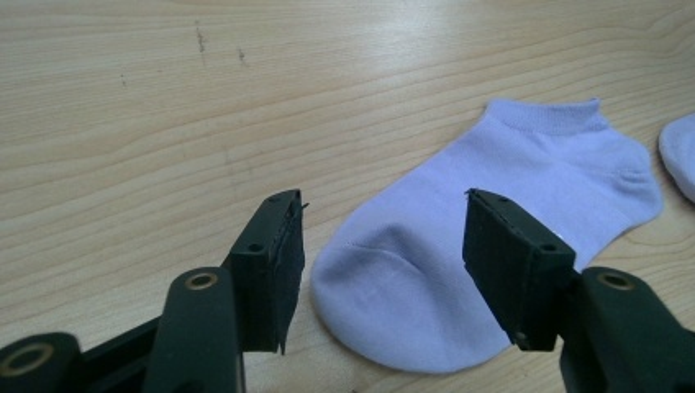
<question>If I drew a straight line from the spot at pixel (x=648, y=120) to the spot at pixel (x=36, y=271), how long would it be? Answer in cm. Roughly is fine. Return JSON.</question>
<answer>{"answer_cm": 32}</answer>
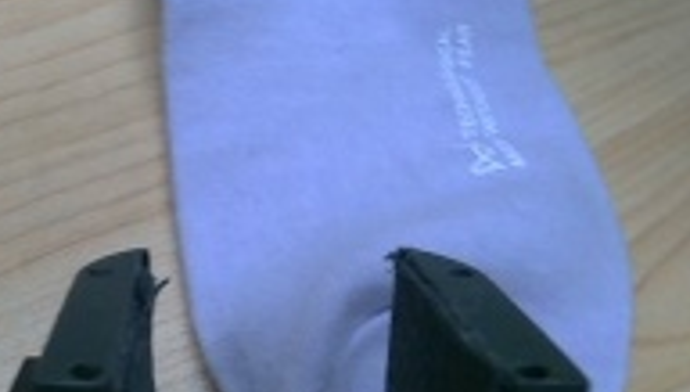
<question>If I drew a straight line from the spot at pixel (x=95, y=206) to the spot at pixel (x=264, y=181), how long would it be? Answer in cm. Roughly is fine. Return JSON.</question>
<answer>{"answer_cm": 3}</answer>
